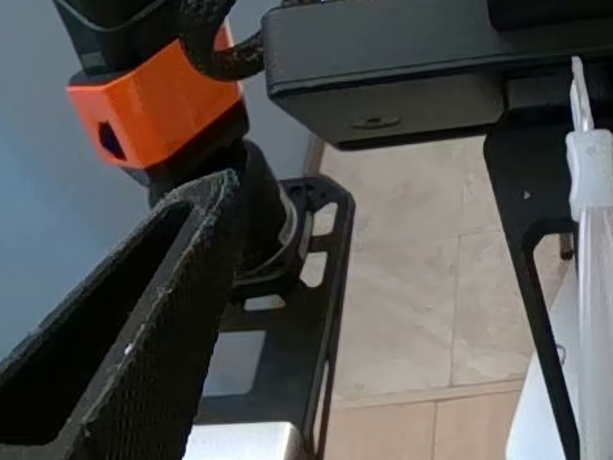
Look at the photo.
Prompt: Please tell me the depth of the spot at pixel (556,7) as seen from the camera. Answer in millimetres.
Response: about 131 millimetres

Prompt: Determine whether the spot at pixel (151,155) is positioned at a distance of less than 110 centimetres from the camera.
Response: yes

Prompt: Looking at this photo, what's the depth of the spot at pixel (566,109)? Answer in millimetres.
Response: about 147 millimetres

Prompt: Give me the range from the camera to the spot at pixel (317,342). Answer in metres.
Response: about 0.594 metres

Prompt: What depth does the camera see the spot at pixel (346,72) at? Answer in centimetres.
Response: about 14.5 centimetres

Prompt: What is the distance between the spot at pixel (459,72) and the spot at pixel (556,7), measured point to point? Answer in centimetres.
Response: about 2.0 centimetres

